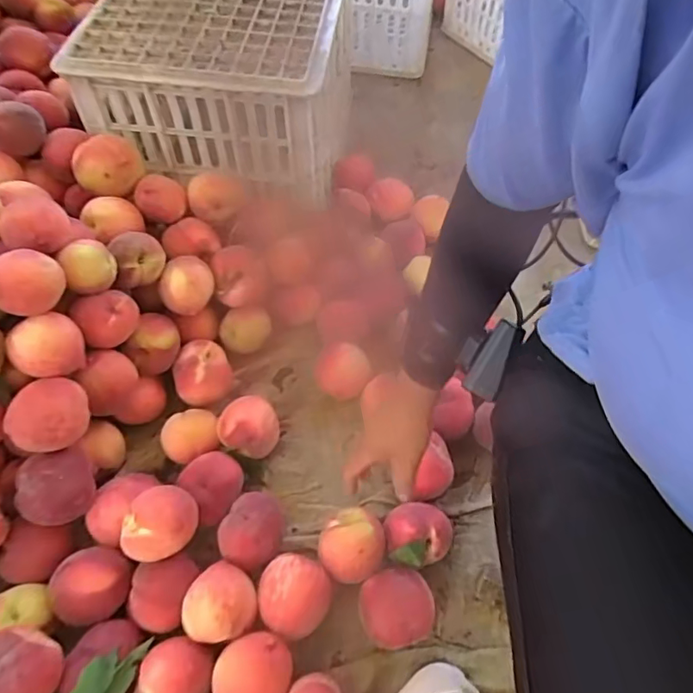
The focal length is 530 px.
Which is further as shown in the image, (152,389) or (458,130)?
(458,130)

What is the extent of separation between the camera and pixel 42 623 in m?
0.570

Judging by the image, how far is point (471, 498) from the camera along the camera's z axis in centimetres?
68.3

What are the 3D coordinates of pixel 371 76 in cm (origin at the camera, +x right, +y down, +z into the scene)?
(5.6, -58.8, 111.5)

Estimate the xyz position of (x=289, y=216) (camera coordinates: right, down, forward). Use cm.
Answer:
(-8.4, -19.2, 77.1)

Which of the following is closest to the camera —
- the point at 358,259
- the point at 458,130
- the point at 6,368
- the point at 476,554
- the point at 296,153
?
the point at 6,368

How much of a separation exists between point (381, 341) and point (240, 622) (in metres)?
0.388

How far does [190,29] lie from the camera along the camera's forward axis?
2.211ft

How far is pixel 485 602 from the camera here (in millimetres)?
622

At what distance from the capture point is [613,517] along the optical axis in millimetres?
318

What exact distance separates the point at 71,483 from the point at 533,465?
0.475 meters

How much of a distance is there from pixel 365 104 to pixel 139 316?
26.29 inches

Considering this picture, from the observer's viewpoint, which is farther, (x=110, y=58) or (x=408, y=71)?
(x=408, y=71)

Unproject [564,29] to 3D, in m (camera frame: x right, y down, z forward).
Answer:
(0.081, -0.119, 0.188)

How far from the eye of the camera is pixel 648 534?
12.35 inches

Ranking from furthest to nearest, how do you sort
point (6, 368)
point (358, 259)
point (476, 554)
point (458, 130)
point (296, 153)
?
point (458, 130) → point (358, 259) → point (296, 153) → point (476, 554) → point (6, 368)

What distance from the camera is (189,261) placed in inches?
26.81

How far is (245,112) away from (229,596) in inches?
22.40

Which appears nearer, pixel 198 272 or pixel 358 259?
pixel 198 272

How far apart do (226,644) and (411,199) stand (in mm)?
681

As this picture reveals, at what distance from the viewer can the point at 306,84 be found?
0.638 metres

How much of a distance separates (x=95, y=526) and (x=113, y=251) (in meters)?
0.310

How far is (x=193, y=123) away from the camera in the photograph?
2.303 feet
